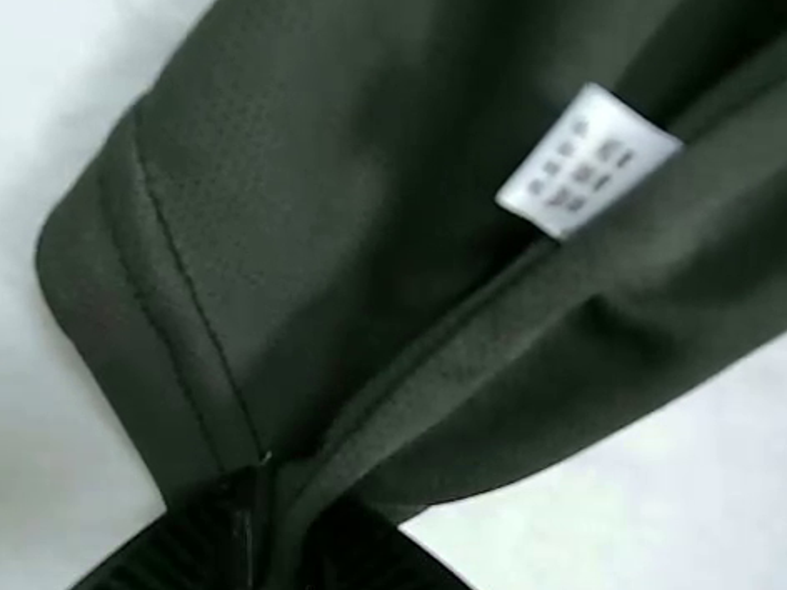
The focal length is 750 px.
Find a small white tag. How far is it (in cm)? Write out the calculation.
Location: (587, 150)
Edge pixels: (543, 135), (619, 198)
Apparent size = √((619 - 543)² + (198 - 135)²) = 99 px
Physical size ≈ 1.4 cm
Depth = focal length × physical size / apparent size = 750 × 1.4 / 99 = 10.6 cm
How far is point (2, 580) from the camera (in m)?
0.138
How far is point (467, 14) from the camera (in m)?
0.092
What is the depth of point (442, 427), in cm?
11.8
